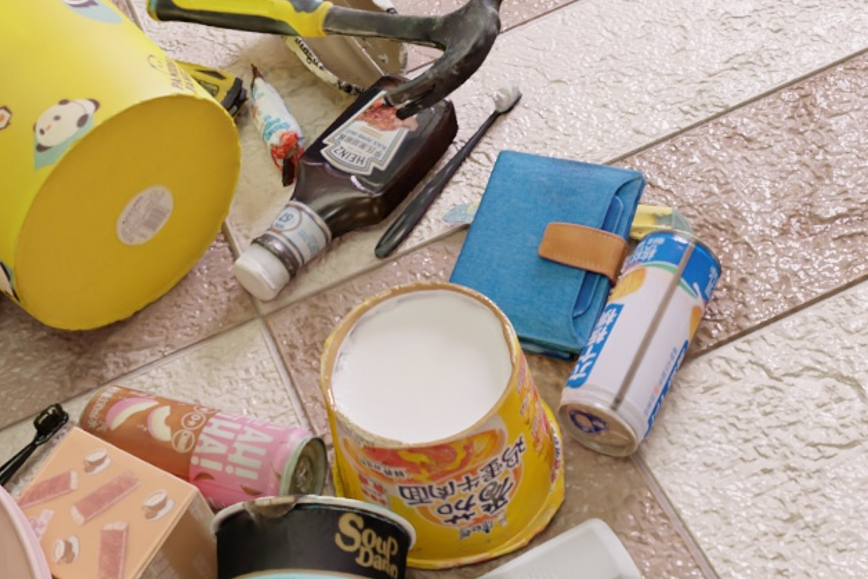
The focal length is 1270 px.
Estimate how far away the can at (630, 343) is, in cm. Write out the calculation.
Endpoints: (686, 235), (587, 447)
True size ≈ 13.8 cm
Apparent size = √((686 − 587)² + (447 − 235)²) = 234 px
Depth = focal length × true size ÷ apparent size = 1270 × 13.8 ÷ 234 = 74.9 cm
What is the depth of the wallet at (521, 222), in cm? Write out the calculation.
Endpoints: (602, 164), (530, 352)
True size ≈ 12.9 cm
Apparent size = √((602 − 530)² + (352 − 164)²) = 201 px
Depth = focal length × true size ÷ apparent size = 1270 × 12.9 ÷ 201 = 81.5 cm
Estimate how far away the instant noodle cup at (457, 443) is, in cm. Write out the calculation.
Endpoints: (442, 281), (442, 568)
True size ≈ 16.1 cm
Apparent size = 568 − 281 = 287 px
Depth = focal length × true size ÷ apparent size = 1270 × 16.1 ÷ 287 = 71.2 cm
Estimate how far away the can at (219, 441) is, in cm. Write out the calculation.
Endpoints: (78, 423), (327, 482)
True size ≈ 15.3 cm
Apparent size = √((327 − 78)² + (482 − 423)²) = 256 px
Depth = focal length × true size ÷ apparent size = 1270 × 15.3 ÷ 256 = 75.9 cm
